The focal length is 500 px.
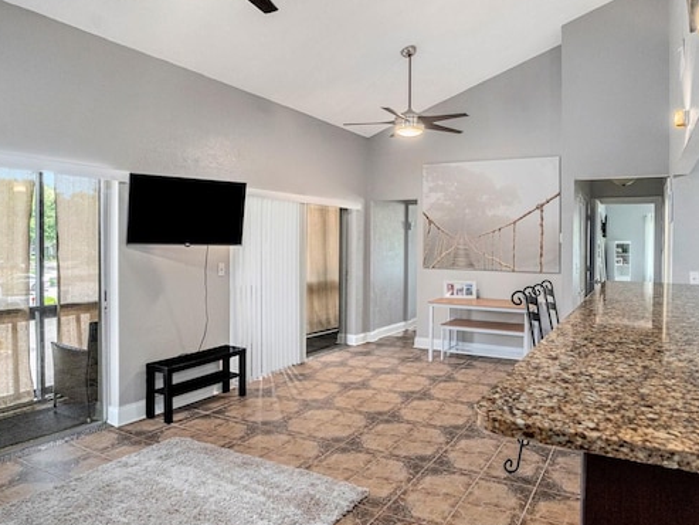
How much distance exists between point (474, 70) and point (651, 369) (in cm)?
553

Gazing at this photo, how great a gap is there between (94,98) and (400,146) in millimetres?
4191

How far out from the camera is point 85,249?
4160 mm

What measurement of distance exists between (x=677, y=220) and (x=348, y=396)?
3484mm

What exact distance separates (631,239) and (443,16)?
6.48m

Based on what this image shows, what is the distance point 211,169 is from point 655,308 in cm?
393

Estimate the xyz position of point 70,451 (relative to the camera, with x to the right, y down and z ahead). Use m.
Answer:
(-1.99, 1.35, 3.64)

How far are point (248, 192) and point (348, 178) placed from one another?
6.68 ft

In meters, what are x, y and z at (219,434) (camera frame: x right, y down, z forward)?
(-1.01, 1.34, 3.94)

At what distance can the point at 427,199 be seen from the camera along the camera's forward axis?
680 cm

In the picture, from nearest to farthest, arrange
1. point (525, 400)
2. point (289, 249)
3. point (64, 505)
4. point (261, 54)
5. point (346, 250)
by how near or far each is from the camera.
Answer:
1. point (525, 400)
2. point (64, 505)
3. point (261, 54)
4. point (289, 249)
5. point (346, 250)

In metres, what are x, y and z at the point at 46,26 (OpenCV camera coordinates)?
(-2.12, -1.66, 3.52)

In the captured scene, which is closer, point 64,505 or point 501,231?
point 64,505

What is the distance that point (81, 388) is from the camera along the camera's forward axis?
14.2 feet

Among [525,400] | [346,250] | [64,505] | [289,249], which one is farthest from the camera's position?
[346,250]

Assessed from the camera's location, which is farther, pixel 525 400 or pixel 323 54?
pixel 323 54

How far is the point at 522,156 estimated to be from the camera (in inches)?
242

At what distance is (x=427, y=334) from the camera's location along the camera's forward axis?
22.8 feet

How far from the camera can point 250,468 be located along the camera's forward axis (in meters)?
3.29

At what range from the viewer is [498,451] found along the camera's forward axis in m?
3.55

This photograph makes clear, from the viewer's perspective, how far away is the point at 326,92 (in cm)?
564

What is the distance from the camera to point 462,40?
5159 millimetres
